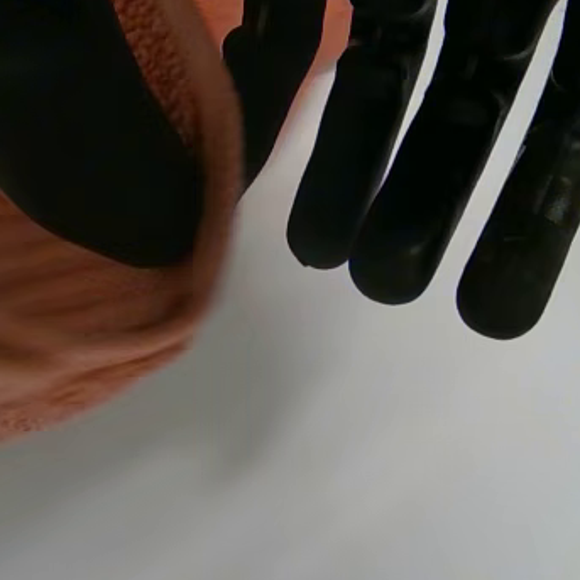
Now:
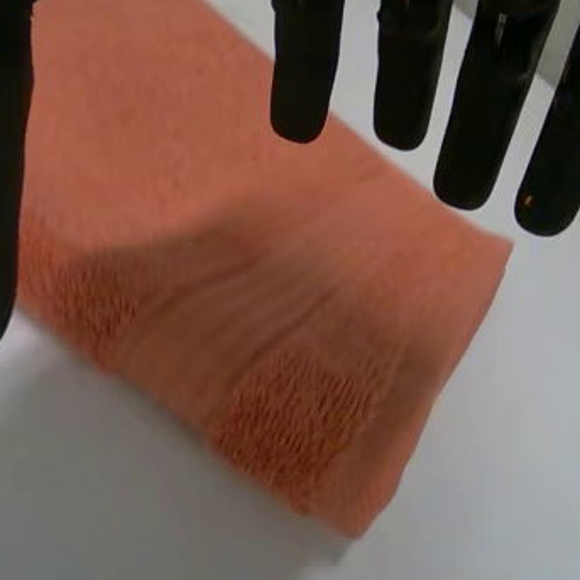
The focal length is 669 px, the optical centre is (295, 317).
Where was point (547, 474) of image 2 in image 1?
[466, 466]
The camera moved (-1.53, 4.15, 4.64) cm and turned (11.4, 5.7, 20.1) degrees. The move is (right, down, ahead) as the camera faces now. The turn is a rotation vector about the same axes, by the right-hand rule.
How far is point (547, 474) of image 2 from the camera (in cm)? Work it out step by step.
In image 1: (466, 466)
Lens distortion: small
With the camera's turn undone = (466, 466) rotated by (-11.4, -5.7, -20.1) degrees = (471, 545)
Shift in x = 471 − 547 = -76 px
Pixels from centre = 471 − 295 = 176 px
Depth = (focal length × move right − pixels from centre × move ahead) ÷ shift = (669 × (-1.53) − 176 × 4.64) ÷ (-76) = (-1023.57 − 816.64) ÷ (-76) = -1840.21 ÷ (-76) = 24.2 cm
